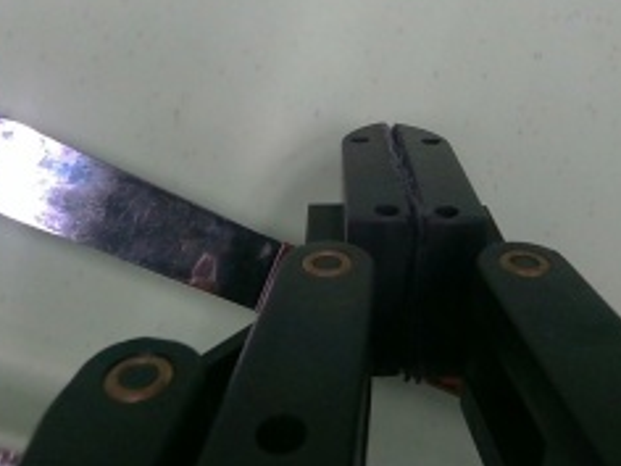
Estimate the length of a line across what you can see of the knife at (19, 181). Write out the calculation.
Real size ≈ 1.5 cm
Opposite edges: (5, 214), (40, 134)
Apparent size = √((40 − 5)² + (214 − 134)²) = 87 px
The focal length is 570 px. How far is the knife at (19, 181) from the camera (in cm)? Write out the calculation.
Distance = focal length × real size ÷ apparent size = 570 × 1.5 ÷ 87 = 9.8 cm
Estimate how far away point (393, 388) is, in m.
0.11
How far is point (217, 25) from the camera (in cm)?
10.9
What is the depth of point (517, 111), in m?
0.12
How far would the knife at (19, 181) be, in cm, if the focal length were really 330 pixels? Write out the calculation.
Distance = focal length × real size ÷ apparent size = 330 × 1.5 ÷ 87 = 5.7 cm
